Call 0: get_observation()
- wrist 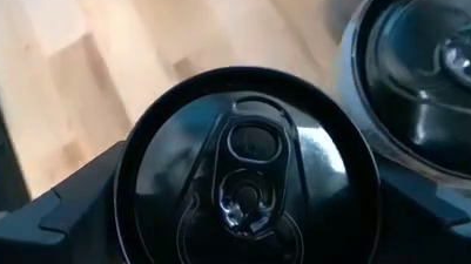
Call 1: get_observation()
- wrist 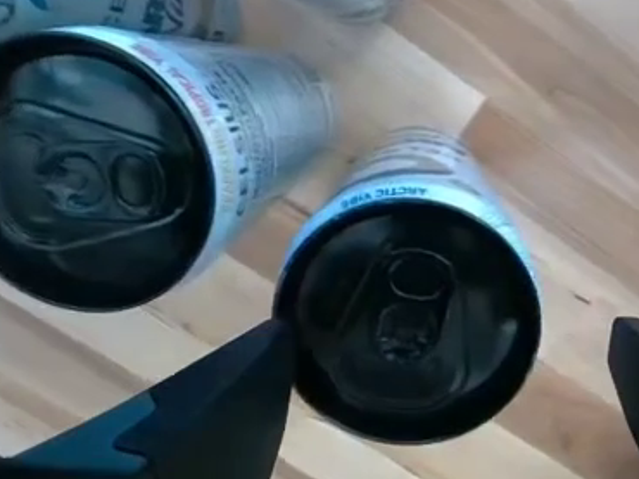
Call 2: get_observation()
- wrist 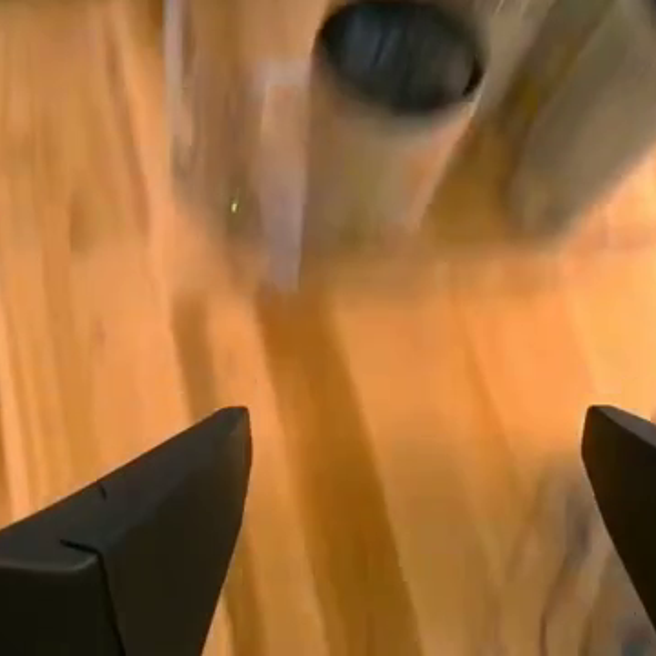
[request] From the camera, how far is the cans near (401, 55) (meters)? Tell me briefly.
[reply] I'd say 0.27 m.
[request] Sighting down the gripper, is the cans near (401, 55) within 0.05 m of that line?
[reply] No.
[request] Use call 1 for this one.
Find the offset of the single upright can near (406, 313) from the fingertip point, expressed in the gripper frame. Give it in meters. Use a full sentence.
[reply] The single upright can near (406, 313) is 0.01 m to the left, 0.00 m up and 0.01 m forward.
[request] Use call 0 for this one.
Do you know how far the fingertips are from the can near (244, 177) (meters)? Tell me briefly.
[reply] 0.03 m, roughly.
